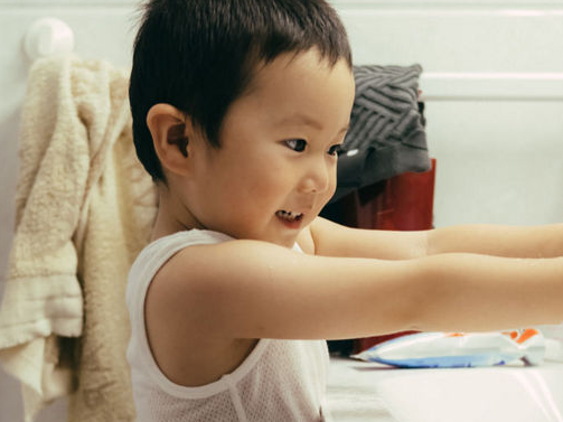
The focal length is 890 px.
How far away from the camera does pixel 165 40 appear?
2.43 feet

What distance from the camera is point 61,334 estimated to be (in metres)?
1.10

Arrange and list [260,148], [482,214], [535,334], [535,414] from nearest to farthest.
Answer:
[260,148], [535,414], [535,334], [482,214]

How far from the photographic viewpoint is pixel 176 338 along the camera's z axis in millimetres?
685

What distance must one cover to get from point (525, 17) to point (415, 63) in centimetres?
17

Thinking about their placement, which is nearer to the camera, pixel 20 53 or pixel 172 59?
pixel 172 59

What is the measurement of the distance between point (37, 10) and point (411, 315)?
0.81m

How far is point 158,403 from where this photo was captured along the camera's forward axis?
2.37 ft

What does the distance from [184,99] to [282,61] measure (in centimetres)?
8

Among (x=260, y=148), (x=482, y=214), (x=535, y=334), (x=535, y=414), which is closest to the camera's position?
(x=260, y=148)

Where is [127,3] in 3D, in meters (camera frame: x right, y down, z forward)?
(-0.21, -0.28, 1.25)

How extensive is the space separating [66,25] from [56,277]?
364 mm

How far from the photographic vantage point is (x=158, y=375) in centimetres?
70

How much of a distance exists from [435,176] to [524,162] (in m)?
0.12

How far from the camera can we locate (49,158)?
44.3 inches

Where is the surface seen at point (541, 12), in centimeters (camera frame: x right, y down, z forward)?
(36, -27, 124)

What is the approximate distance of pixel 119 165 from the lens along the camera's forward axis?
3.85ft

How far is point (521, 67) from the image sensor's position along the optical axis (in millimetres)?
1240

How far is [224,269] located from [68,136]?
20.9 inches

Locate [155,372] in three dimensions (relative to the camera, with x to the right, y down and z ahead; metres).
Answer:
(-0.10, 0.13, 0.71)

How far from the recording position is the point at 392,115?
42.3 inches

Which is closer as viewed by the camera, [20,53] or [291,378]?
[291,378]
